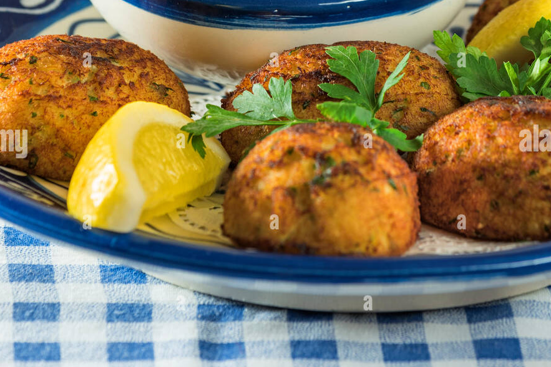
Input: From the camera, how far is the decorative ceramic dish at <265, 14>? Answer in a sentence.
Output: The camera is 492 mm from the decorative ceramic dish at <265, 14>.
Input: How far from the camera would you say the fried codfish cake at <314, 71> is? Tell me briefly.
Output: 477 mm, roughly.
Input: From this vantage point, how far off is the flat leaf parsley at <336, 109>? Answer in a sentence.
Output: The depth is 458 mm.
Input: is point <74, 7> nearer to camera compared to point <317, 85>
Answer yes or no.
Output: No.
